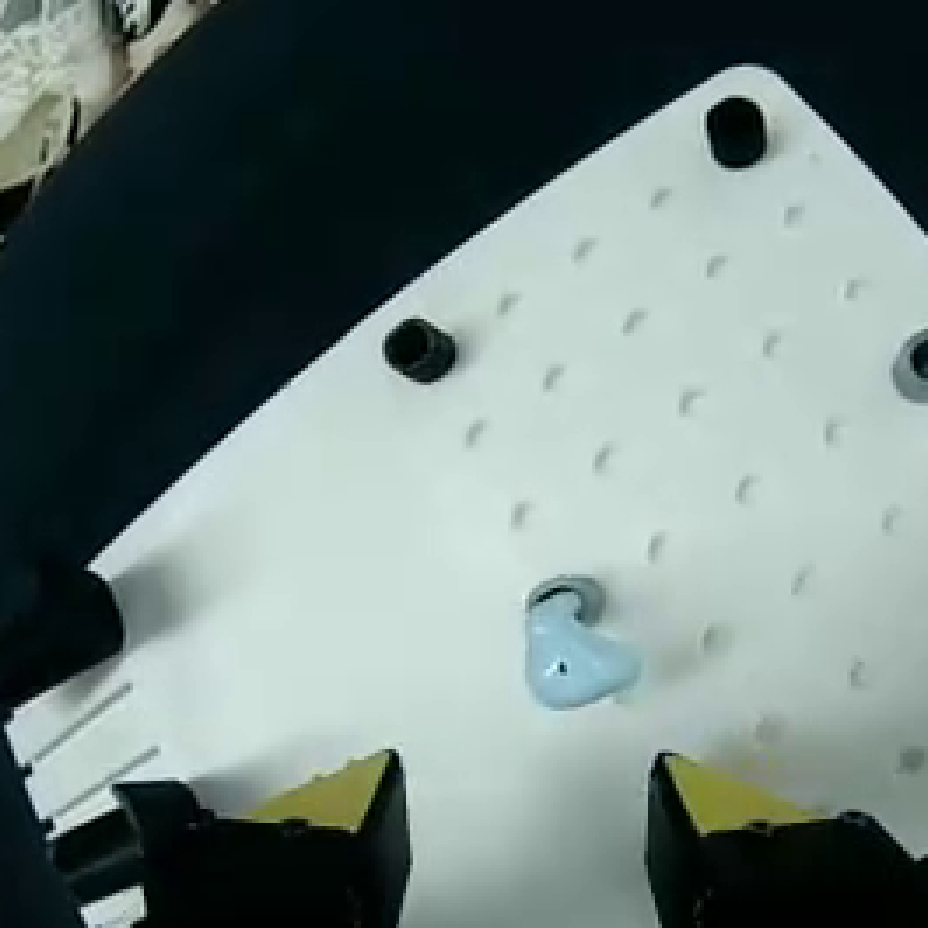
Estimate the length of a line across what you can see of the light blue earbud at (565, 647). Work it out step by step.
Real size ≈ 1.3 cm
Endpoints: (527, 669), (600, 628)
Size in the image = √((600 − 527)² + (669 − 628)²) = 84 px
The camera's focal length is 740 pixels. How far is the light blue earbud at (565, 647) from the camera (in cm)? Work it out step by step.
Distance from the camera = focal length × real size / size in the image = 740 × 1.3 / 84 = 11.5 cm
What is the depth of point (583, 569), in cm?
14.1
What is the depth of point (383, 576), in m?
0.155
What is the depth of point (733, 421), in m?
0.135
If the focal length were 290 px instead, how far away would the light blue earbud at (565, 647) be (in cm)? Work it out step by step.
Distance from the camera = focal length × real size / size in the image = 290 × 1.3 / 84 = 4.5 cm
